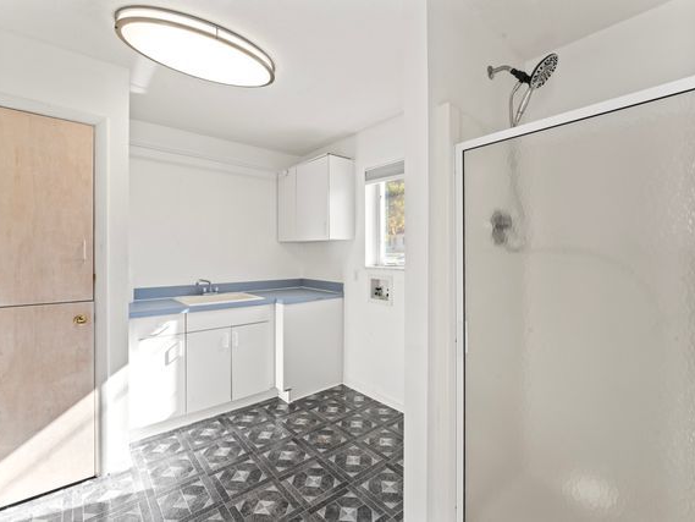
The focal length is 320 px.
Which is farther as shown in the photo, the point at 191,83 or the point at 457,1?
the point at 191,83

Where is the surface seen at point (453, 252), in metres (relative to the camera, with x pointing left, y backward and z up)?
(-0.45, -1.38, 0.04)

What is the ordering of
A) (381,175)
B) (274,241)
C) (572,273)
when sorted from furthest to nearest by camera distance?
(274,241), (381,175), (572,273)

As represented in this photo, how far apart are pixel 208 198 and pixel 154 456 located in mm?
2064

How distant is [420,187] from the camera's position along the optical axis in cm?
133

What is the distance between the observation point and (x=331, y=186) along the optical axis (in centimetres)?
286

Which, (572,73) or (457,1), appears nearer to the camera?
(457,1)

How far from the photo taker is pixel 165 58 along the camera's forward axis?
161 centimetres

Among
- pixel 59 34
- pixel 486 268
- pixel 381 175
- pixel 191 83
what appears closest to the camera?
pixel 486 268

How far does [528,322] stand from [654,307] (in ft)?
1.18

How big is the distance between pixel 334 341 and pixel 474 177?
2151 millimetres

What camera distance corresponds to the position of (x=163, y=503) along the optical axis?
1.64 metres

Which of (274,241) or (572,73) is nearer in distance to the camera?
(572,73)

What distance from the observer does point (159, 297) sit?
276cm

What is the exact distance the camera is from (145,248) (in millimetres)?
2692

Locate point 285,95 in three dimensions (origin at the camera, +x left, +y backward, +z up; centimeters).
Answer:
(43, -222, 113)

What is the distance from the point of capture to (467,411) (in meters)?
1.35

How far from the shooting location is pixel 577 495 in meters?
1.07

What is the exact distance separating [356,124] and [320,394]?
2.38 metres

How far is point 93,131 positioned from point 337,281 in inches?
84.4

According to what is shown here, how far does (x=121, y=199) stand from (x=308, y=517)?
196 cm

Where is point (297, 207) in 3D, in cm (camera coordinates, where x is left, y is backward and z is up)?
(49, -320, 53)

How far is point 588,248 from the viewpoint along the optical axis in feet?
3.41
